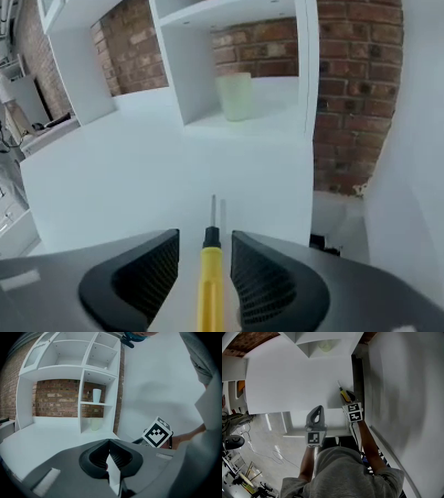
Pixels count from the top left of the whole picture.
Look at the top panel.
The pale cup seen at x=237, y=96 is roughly 0.073m across.
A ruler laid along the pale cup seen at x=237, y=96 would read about 0.104m.
